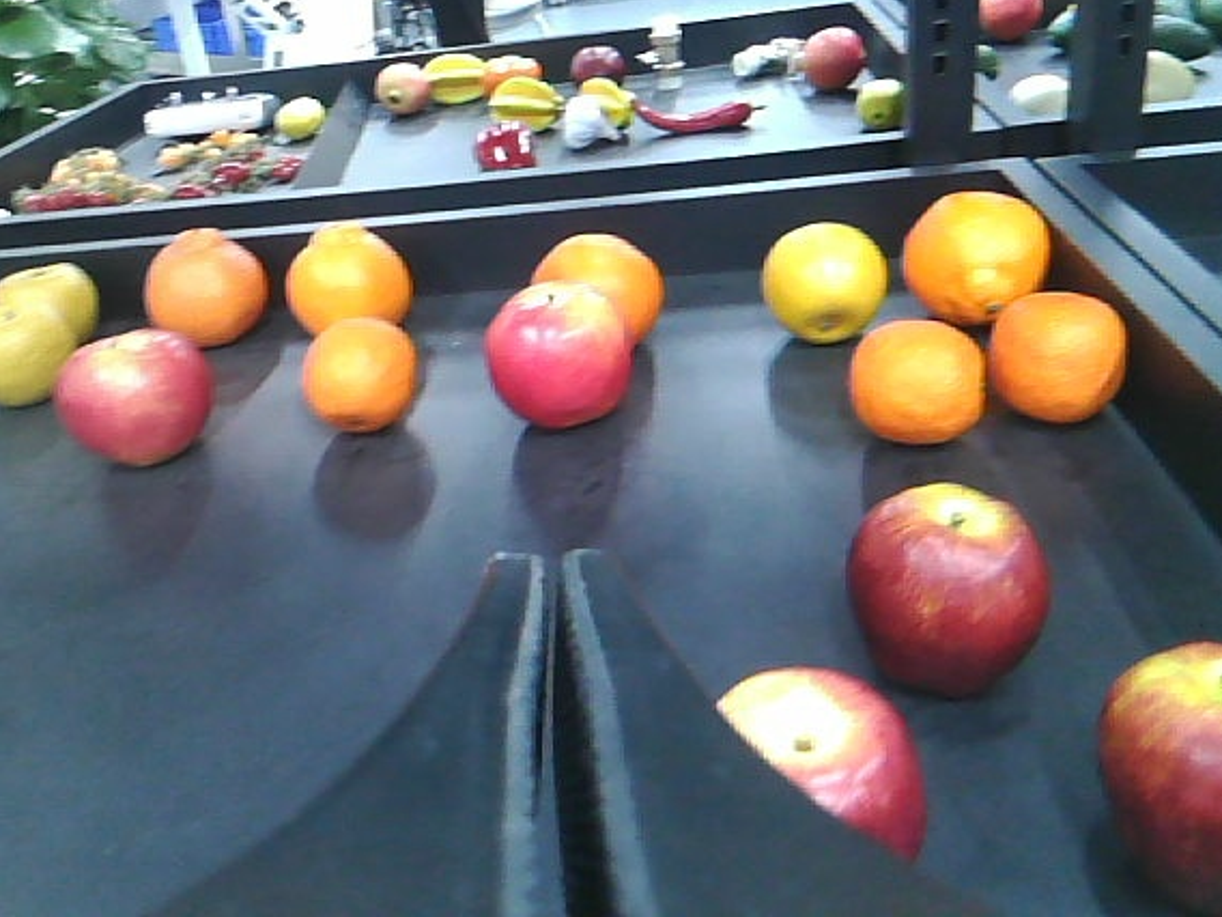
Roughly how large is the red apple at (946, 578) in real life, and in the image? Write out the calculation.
Actual size ≈ 8.2 cm
Opposite edges: (910, 490), (991, 685)
Apparent size = sqrt((991 - 910)^2 + (685 - 490)^2) = 211 px
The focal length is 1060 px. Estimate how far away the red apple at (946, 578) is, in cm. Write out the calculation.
Depth = focal length * actual size / apparent size = 1060 * 8.2 / 211 = 41.2 cm
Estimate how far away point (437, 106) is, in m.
1.629
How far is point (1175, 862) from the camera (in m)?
0.335
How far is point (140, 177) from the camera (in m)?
1.441
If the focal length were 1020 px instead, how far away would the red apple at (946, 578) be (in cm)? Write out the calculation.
Depth = focal length * actual size / apparent size = 1020 * 8.2 / 211 = 39.6 cm
